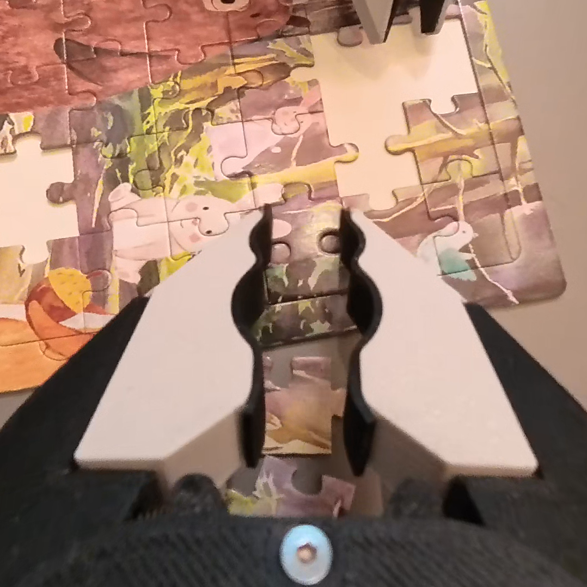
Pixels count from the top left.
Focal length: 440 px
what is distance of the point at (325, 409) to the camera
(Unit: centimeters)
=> 15.2
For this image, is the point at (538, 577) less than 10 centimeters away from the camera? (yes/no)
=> yes
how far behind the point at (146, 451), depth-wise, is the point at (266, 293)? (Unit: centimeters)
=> 8.7
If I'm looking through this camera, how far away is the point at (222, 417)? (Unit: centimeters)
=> 7.2
